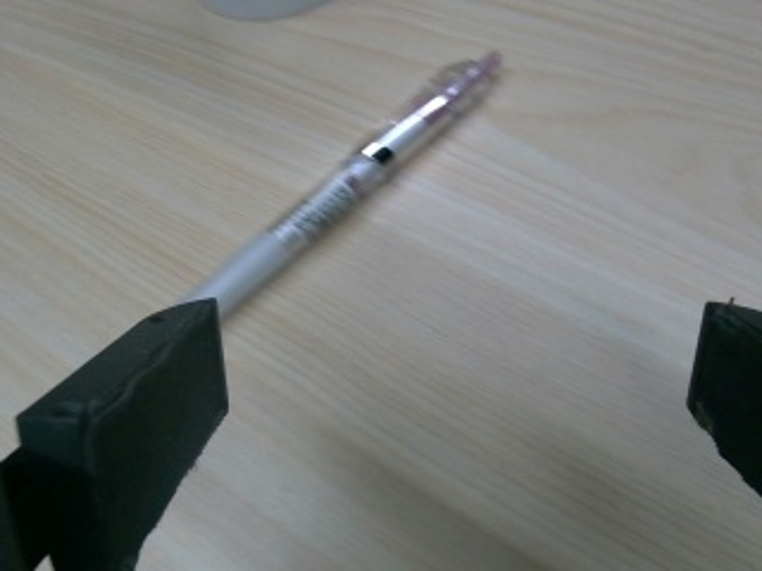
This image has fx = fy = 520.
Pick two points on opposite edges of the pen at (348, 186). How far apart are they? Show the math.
True span ≈ 1.1 cm
Endpoints: (336, 172), (361, 201)
Apparent span = √((361 − 336)² + (201 − 172)²) = 38 px
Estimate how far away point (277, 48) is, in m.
0.196
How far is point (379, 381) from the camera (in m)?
0.136
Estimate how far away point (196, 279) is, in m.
0.155
